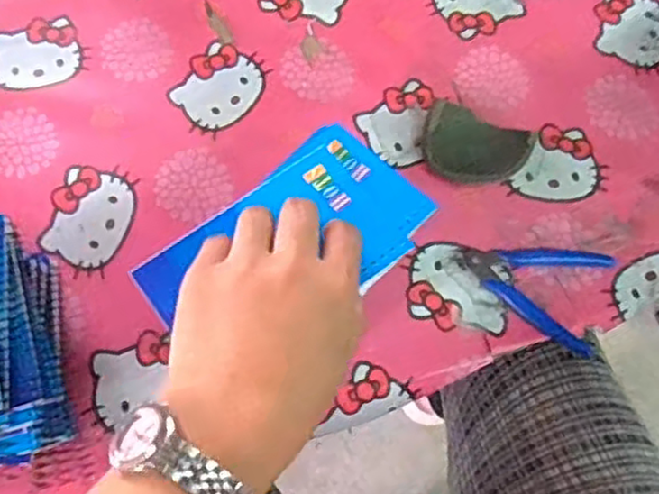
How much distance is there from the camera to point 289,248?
0.31 metres

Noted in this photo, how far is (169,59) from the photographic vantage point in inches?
24.70

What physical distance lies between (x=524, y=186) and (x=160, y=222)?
302mm

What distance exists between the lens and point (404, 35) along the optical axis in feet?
2.12

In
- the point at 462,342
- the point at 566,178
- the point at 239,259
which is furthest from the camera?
the point at 566,178

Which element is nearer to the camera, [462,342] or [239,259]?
[239,259]

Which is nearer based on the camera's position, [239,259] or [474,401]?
[239,259]

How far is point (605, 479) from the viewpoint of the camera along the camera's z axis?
1.687 ft

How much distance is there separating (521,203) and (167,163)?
29.7cm

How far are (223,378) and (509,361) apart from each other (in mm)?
344

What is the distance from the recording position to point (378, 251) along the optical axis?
38.7 centimetres

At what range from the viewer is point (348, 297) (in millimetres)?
311

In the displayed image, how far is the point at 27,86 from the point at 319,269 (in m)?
0.43

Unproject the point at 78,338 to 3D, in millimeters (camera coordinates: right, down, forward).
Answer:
(-190, 69, 535)

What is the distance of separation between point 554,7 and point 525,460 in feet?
1.34

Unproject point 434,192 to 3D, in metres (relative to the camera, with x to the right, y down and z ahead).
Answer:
(0.086, -0.045, 0.581)

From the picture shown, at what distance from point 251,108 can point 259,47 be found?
0.198ft

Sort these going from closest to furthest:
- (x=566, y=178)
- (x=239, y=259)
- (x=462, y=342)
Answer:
(x=239, y=259) → (x=462, y=342) → (x=566, y=178)

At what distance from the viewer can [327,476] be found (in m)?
1.21

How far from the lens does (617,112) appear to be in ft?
2.01

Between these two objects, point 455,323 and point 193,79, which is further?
point 193,79

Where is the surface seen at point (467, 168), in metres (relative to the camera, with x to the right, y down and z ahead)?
(0.115, -0.066, 0.588)

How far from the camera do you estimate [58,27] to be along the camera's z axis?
63.6cm
